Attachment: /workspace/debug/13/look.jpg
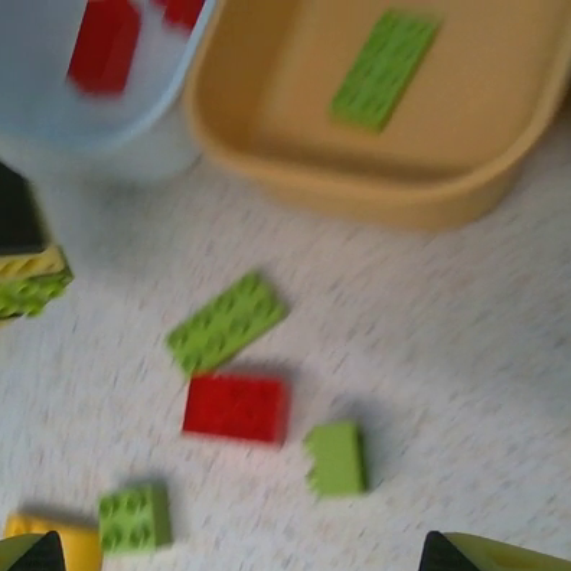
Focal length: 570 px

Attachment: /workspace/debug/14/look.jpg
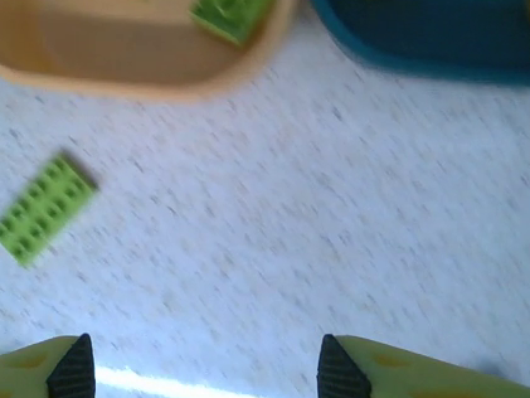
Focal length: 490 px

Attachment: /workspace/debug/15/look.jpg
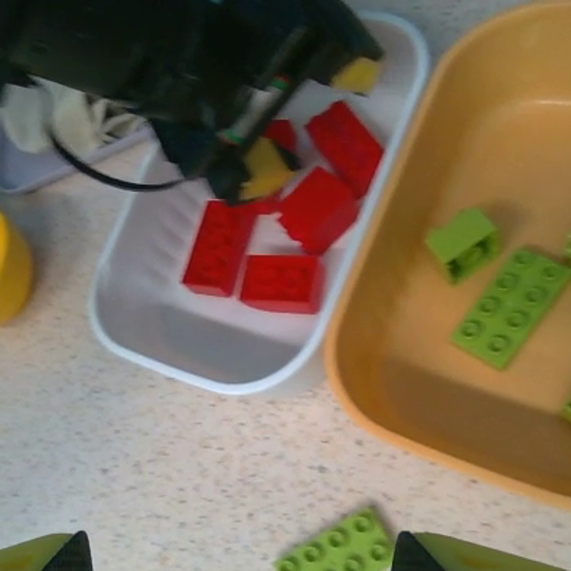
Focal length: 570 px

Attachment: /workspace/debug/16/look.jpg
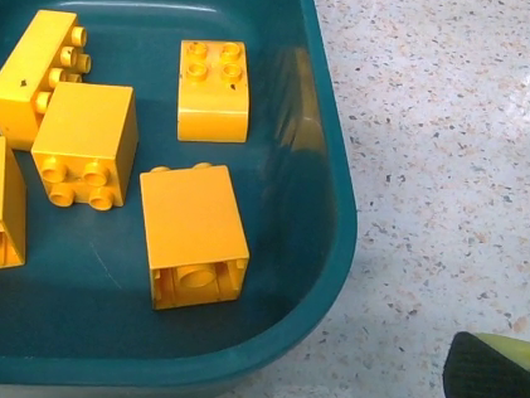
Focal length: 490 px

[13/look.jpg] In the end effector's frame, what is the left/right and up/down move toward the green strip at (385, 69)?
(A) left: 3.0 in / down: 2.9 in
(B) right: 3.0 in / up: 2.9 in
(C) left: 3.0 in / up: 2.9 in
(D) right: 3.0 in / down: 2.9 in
(B) right: 3.0 in / up: 2.9 in

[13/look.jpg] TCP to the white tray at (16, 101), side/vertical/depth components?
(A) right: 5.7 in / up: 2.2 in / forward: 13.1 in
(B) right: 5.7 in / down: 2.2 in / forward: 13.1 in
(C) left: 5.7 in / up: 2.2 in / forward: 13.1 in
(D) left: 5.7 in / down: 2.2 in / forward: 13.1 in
(C) left: 5.7 in / up: 2.2 in / forward: 13.1 in

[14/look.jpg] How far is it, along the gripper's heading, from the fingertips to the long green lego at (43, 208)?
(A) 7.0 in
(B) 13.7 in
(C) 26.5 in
(A) 7.0 in

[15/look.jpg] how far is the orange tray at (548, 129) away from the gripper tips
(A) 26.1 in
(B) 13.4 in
(B) 13.4 in

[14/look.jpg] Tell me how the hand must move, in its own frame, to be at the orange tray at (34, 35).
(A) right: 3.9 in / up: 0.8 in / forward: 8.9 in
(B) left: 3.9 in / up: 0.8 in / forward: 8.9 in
(B) left: 3.9 in / up: 0.8 in / forward: 8.9 in

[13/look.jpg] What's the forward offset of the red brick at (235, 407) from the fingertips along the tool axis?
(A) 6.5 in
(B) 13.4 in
(A) 6.5 in

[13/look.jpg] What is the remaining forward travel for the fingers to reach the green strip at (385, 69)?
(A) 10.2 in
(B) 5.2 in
(A) 10.2 in

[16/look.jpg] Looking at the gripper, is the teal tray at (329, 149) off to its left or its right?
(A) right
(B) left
(A) right

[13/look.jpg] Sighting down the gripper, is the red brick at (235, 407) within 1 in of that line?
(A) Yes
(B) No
(B) No

